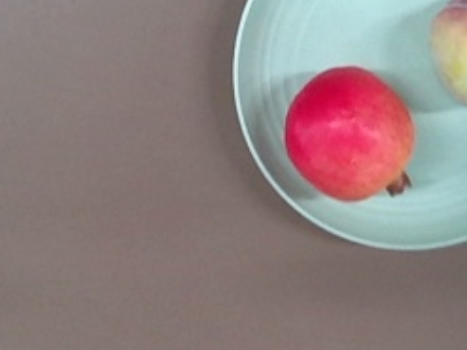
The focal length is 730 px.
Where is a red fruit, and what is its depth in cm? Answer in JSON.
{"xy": [348, 127], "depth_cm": 41.3}
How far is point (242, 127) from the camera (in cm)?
45.9
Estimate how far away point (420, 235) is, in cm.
48.8
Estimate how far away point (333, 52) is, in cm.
46.9
